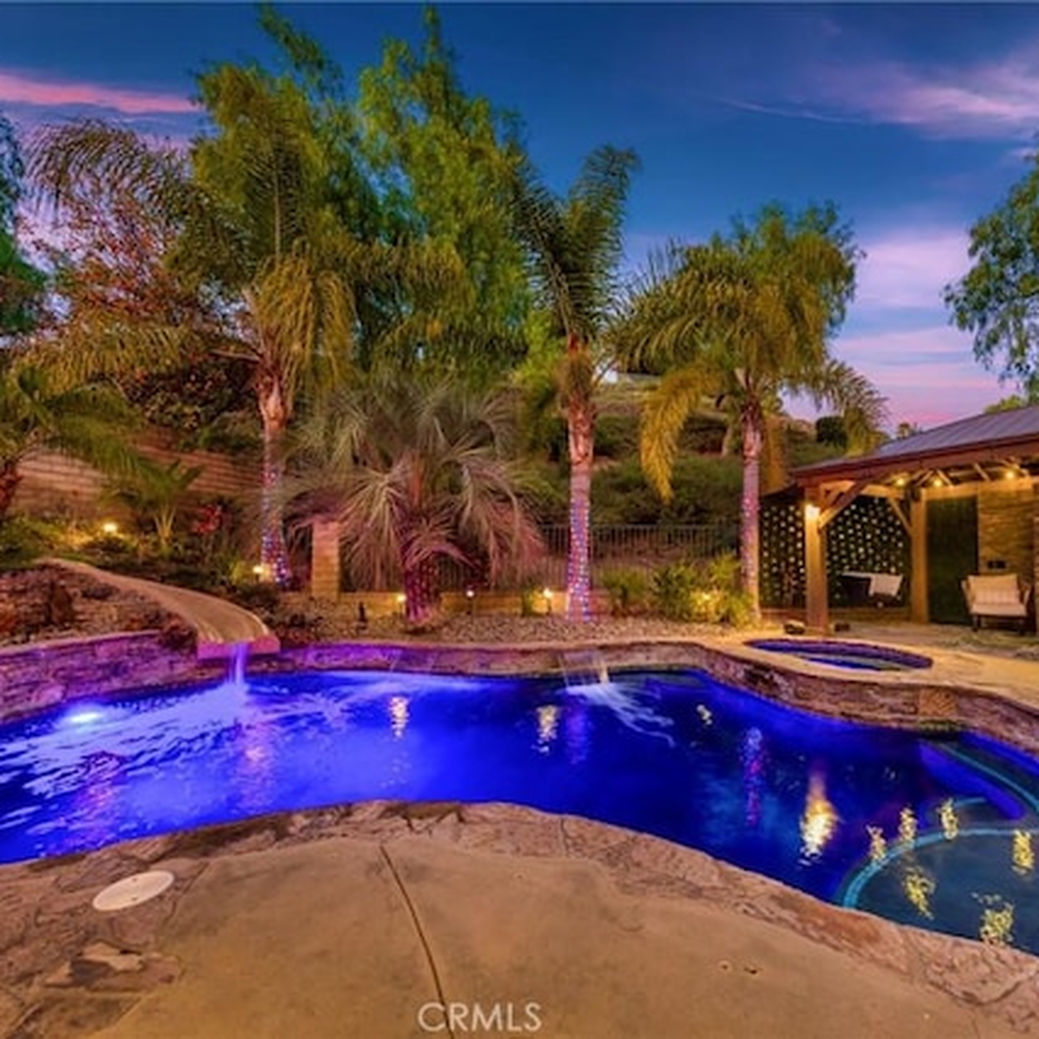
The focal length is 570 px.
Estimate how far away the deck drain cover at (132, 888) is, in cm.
209.2
